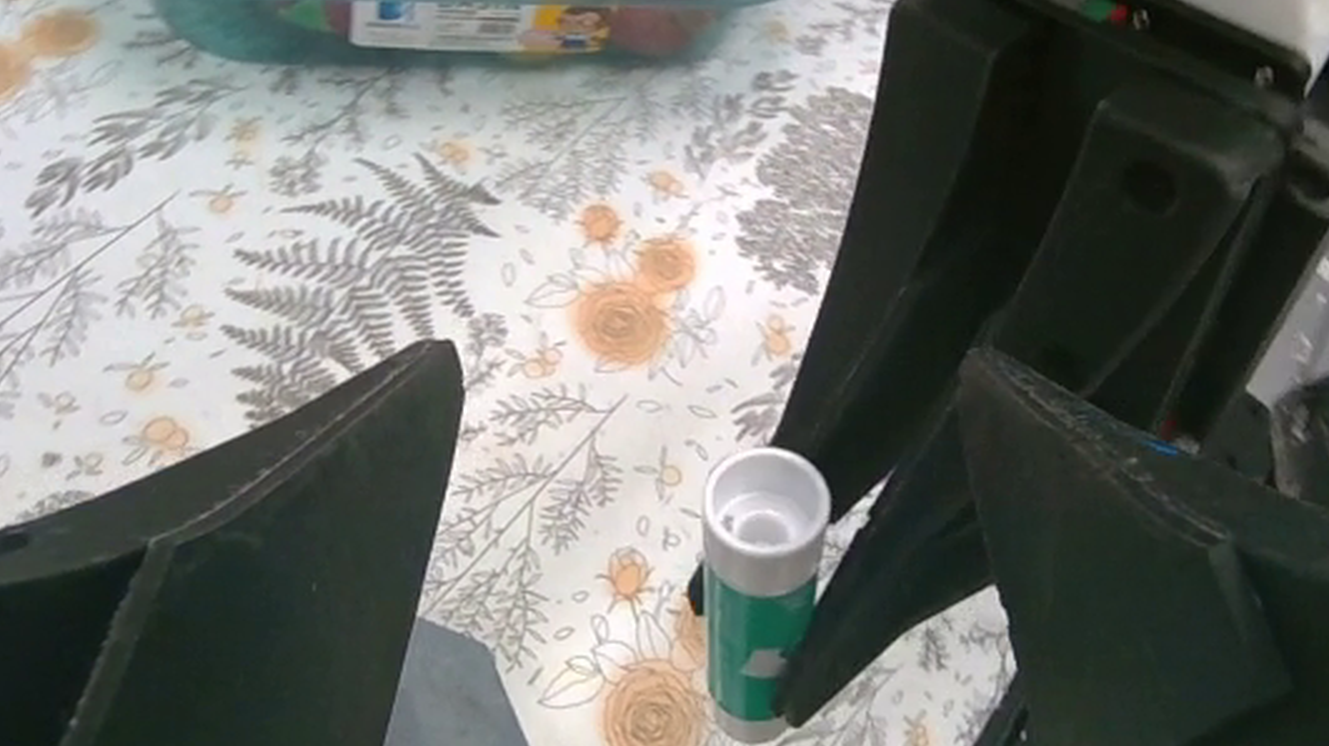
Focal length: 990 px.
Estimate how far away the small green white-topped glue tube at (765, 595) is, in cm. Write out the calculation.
Physical size ≈ 1.8 cm
Endpoints: (704, 595), (814, 595)
Size in pixels = 814 - 704 = 110 px
Depth = focal length · physical size / size in pixels = 990 · 1.8 / 110 = 16.2 cm
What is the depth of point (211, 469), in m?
0.09
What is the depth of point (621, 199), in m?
0.50
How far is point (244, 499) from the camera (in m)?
0.09
